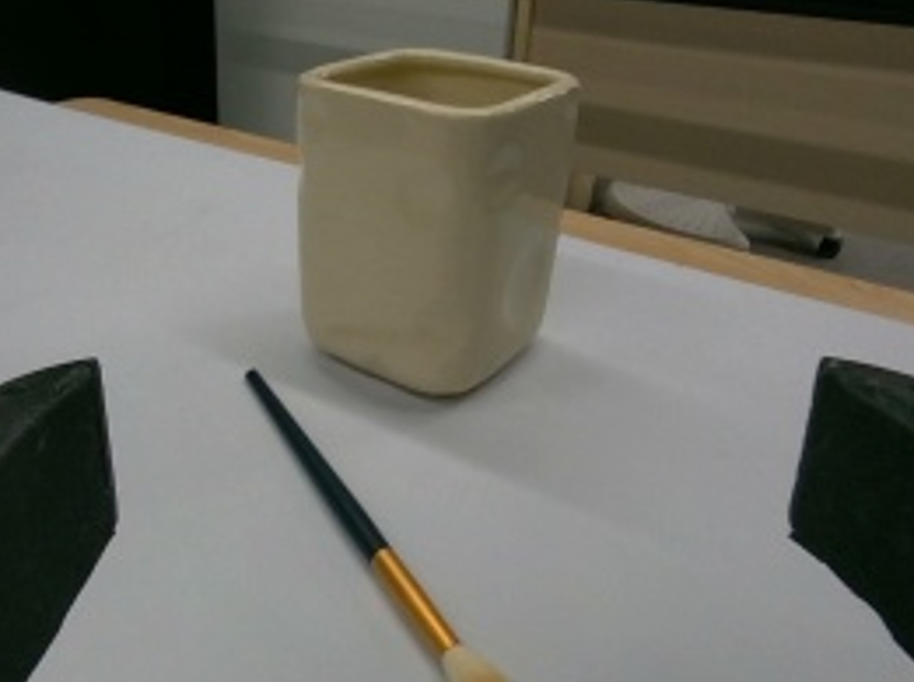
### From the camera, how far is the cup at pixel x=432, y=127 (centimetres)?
Approximately 22.5cm.

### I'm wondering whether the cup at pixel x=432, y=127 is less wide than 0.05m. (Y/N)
N

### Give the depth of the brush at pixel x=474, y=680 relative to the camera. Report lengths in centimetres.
The camera is 17.1cm from the brush at pixel x=474, y=680.

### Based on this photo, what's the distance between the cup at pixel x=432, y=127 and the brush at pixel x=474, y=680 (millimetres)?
About 150mm.

